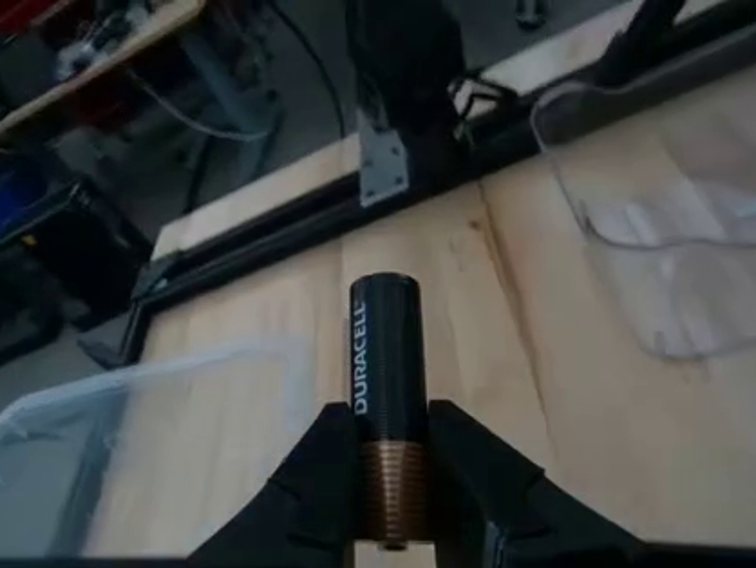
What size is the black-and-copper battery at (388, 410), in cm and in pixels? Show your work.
Actual size: about 5.0 cm
Opposite edges: (382, 273), (395, 548)
Size in the image = sqrt((395 - 382)^2 + (548 - 273)^2) = 275 px
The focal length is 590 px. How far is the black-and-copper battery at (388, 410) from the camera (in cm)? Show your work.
Distance = focal length * actual size / size in the image = 590 * 5.0 / 275 = 10.7 cm
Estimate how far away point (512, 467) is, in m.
0.077
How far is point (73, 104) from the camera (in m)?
3.154
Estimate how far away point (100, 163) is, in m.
3.512
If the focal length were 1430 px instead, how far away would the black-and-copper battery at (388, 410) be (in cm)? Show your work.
Distance = focal length * actual size / size in the image = 1430 * 5.0 / 275 = 26.0 cm
